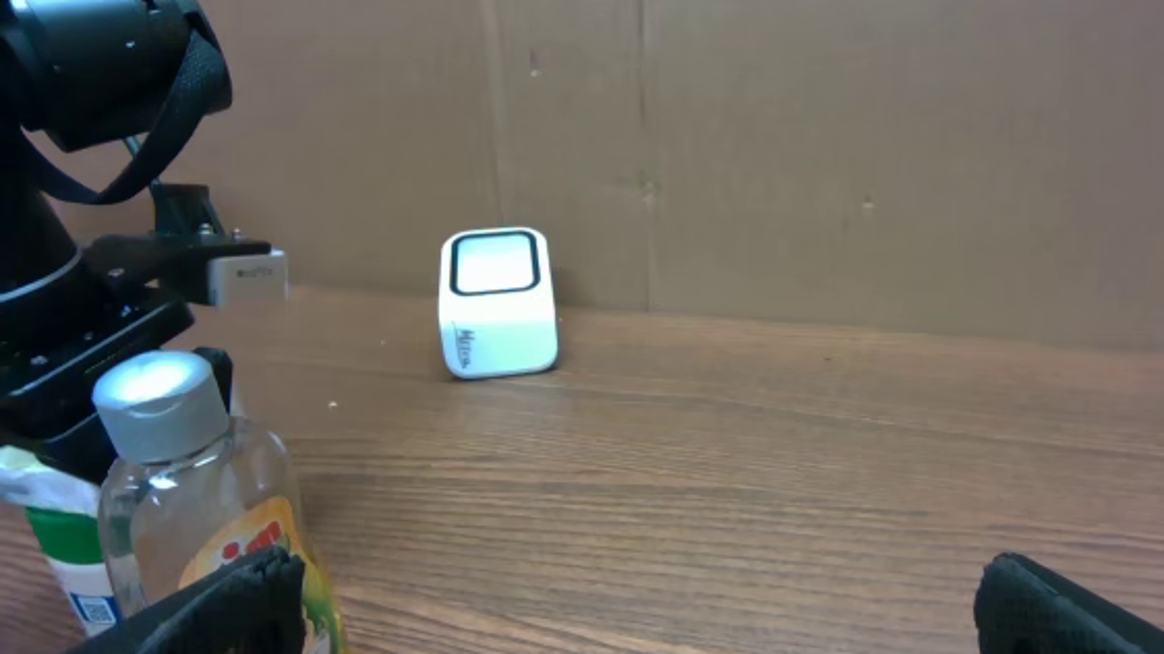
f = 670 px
The white scanner has a depth from the camera of 21.1in.
The true width of the white scanner is 3.4in.
